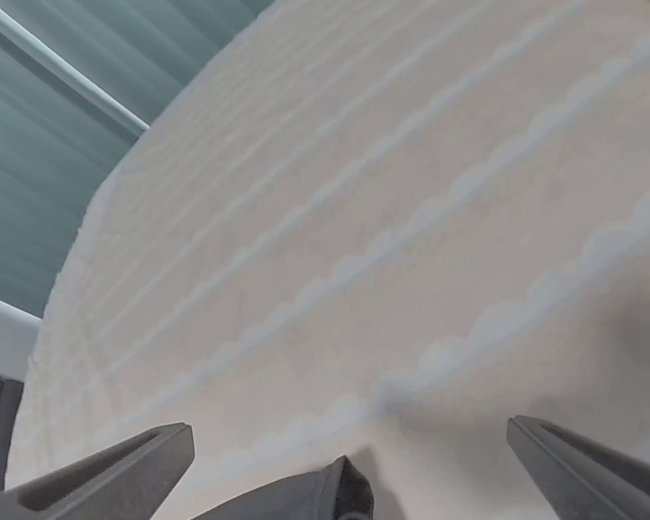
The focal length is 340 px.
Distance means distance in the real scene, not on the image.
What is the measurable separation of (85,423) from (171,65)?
1.34 meters

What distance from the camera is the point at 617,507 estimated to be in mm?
41

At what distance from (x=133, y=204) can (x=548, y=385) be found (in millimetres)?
728

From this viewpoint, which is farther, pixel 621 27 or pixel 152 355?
pixel 152 355

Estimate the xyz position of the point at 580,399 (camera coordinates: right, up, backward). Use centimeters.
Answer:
(9.4, -5.2, -10.4)

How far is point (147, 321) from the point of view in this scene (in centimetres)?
35.0

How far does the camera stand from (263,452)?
18.3cm

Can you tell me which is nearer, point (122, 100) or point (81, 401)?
point (81, 401)

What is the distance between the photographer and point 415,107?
9.29 inches

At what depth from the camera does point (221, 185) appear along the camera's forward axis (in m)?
0.39

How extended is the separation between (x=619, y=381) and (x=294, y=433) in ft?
0.51

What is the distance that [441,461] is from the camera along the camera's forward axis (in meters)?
0.13

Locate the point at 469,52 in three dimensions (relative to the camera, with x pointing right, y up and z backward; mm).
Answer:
(109, 159, -227)

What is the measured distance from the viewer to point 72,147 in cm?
131.5

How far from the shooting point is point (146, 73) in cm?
120.4

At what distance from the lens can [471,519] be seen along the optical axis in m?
0.11

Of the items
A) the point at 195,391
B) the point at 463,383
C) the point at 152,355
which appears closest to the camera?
the point at 463,383

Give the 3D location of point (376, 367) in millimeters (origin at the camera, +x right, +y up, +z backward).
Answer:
(25, -53, -165)

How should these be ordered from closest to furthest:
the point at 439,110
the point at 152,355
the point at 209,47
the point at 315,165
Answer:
the point at 439,110, the point at 315,165, the point at 152,355, the point at 209,47

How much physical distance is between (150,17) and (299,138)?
125.9cm

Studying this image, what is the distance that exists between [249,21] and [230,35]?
0.307 ft

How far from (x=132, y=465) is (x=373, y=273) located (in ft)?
0.49

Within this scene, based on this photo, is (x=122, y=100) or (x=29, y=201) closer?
(x=122, y=100)
